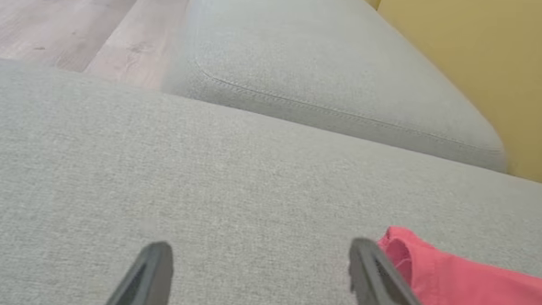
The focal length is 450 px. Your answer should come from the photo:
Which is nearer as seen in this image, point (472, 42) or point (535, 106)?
point (535, 106)

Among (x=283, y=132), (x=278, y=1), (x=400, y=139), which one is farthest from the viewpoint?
(x=278, y=1)

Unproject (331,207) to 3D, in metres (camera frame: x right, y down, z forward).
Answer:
(0.045, 0.042, 0.339)

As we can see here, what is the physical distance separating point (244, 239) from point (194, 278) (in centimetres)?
4.9

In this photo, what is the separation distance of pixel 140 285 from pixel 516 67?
3.048 ft

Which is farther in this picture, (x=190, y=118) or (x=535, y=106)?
(x=535, y=106)

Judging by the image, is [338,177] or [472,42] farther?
[472,42]

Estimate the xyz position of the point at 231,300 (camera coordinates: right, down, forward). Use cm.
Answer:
(-2.1, 8.1, 23.6)

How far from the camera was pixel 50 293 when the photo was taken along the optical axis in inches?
8.26

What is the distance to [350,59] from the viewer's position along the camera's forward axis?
0.778 metres

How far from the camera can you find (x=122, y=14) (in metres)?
1.860

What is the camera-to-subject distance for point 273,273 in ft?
0.858

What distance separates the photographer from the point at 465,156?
2.362 ft

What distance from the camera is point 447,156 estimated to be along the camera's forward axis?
0.720 metres

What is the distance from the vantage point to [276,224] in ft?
0.992

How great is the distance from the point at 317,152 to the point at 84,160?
0.208 m

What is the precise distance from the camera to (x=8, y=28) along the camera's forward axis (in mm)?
1418

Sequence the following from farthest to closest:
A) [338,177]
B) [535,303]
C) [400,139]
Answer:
[400,139] → [338,177] → [535,303]

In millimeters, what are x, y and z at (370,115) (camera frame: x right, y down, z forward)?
(146, -53, 680)

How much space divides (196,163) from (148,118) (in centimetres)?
8.2

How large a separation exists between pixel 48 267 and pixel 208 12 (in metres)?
0.722

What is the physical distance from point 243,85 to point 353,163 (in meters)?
0.272

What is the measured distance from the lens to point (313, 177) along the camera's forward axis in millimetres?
372
